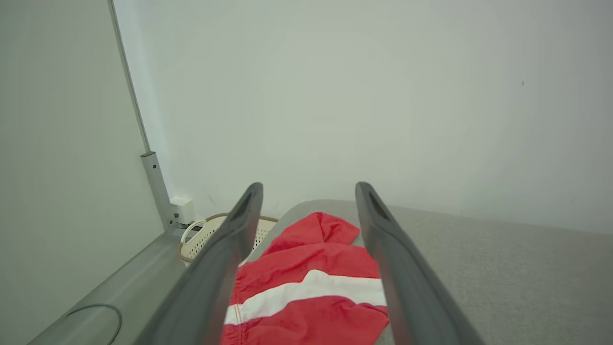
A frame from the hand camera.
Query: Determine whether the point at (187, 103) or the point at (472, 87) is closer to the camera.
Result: the point at (472, 87)
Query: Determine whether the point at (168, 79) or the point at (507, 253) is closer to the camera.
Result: the point at (507, 253)
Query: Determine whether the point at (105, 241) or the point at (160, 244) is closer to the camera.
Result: the point at (105, 241)
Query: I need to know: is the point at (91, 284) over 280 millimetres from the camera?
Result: yes
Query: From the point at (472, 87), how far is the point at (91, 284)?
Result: approximately 1032 millimetres
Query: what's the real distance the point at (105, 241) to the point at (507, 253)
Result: approximately 887 millimetres
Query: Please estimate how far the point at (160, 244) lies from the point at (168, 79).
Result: approximately 568 millimetres
